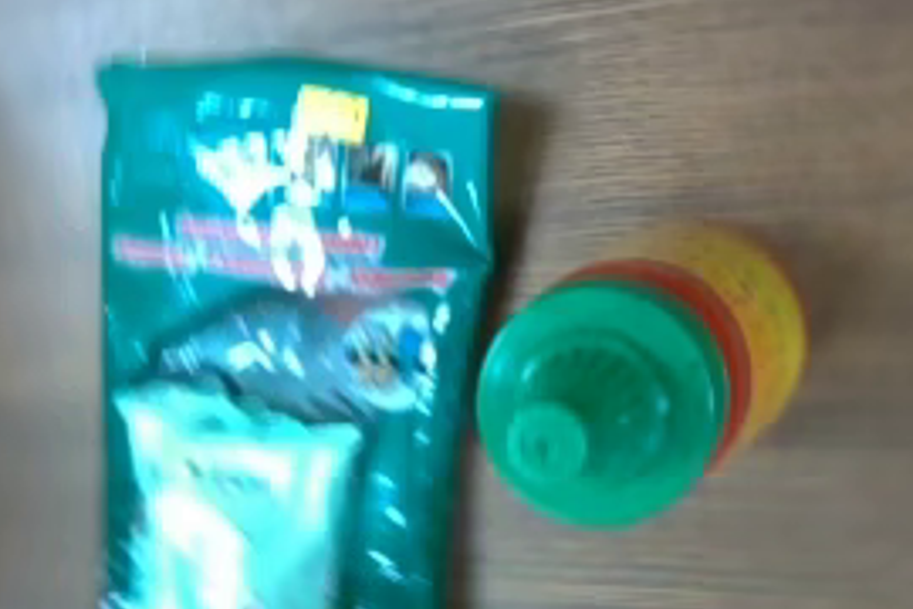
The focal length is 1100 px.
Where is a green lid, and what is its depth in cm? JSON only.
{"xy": [603, 373], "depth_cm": 17.2}
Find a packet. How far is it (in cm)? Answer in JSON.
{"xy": [295, 167], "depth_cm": 32.9}
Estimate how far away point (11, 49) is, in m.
0.381
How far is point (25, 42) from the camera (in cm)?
37.9
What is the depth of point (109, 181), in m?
0.357
